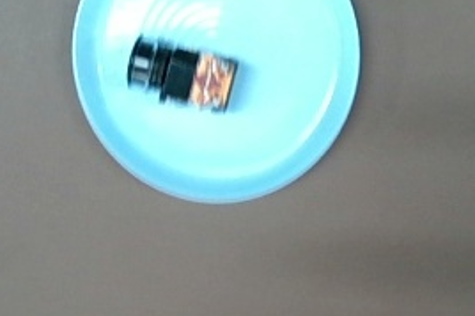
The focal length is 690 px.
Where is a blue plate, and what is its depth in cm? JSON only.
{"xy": [300, 109], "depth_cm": 45.5}
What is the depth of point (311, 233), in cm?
48.4
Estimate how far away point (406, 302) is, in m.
0.49
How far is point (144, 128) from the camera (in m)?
0.46
